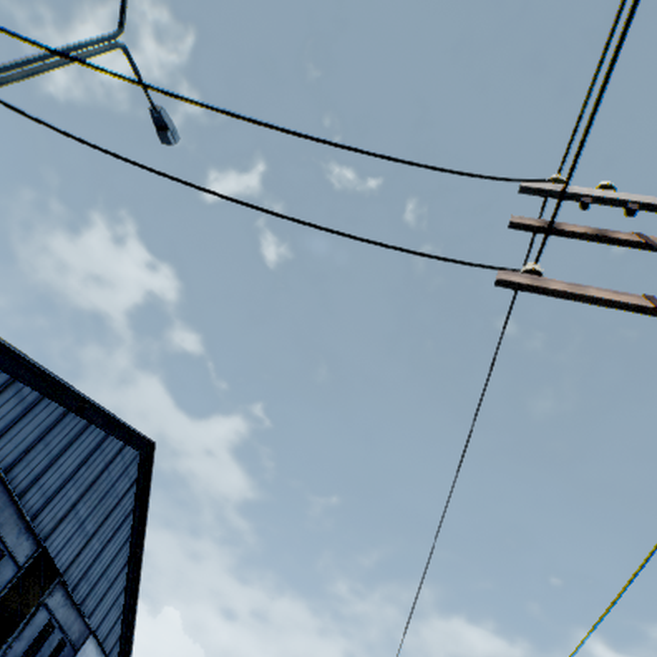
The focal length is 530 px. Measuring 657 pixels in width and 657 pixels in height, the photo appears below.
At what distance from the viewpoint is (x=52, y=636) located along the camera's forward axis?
1840 cm

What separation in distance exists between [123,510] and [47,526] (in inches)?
189

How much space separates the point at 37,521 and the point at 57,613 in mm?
4622

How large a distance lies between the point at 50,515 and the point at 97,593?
6189mm

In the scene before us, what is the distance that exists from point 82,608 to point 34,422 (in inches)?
387

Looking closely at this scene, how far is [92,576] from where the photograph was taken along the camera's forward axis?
20.5 m

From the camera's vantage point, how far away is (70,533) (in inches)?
733

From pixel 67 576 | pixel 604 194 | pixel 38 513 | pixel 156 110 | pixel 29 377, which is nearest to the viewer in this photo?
pixel 604 194

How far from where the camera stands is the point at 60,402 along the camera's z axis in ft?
55.2

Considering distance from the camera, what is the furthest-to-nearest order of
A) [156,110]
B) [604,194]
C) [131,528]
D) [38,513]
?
[131,528] → [38,513] → [156,110] → [604,194]

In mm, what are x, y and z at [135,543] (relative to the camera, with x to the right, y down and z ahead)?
(-9161, 10177, 23429)

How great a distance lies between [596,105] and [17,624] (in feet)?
111

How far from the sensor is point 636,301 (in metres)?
3.29

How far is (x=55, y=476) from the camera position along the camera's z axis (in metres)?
17.2

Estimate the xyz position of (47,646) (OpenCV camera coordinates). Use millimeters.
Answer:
(-10753, 12139, 18213)

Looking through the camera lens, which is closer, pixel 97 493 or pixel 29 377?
pixel 29 377

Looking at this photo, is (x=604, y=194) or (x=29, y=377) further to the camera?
(x=29, y=377)

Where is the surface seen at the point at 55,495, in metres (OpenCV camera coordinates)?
(-9.65, 5.89, 17.41)

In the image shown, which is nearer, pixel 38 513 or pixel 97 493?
pixel 38 513

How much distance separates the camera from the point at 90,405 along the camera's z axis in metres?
18.2

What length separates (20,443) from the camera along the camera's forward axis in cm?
1542

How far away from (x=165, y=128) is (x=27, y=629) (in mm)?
19231

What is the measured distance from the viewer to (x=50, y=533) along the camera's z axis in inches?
689
